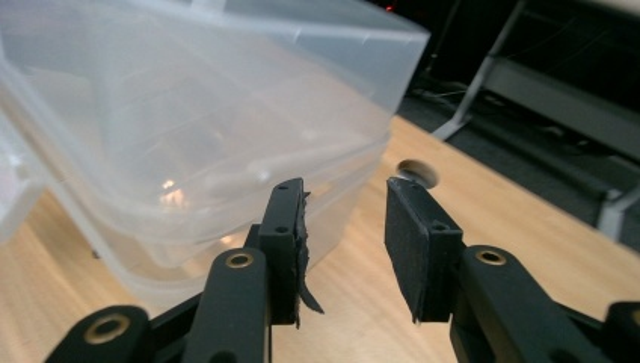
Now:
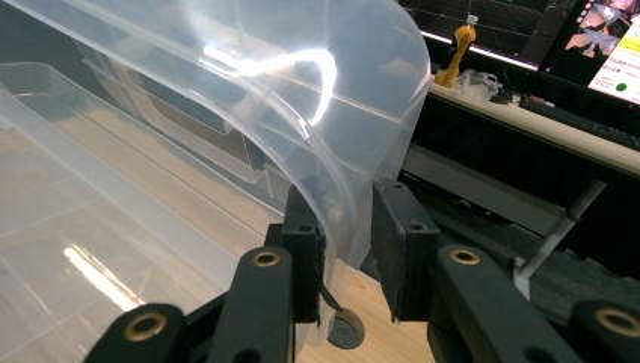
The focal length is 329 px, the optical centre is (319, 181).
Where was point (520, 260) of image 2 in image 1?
[613, 193]
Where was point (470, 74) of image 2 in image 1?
out of view
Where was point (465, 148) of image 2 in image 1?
[568, 65]
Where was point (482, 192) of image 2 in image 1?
[580, 114]
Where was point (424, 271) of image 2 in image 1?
on the gripper
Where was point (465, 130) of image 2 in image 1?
[572, 42]
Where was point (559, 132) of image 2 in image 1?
out of view
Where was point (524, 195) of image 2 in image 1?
[637, 118]
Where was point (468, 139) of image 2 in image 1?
[574, 53]
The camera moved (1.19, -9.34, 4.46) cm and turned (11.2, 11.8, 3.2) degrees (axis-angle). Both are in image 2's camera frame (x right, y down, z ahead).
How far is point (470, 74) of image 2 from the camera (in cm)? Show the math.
Same point in image 1: out of view, so can't triangulate
Depth ≈ 106.6 cm
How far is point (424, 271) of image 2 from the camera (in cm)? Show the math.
Same point in image 1: it moves with the camera, so can't triangulate
Depth ≈ 7.5 cm
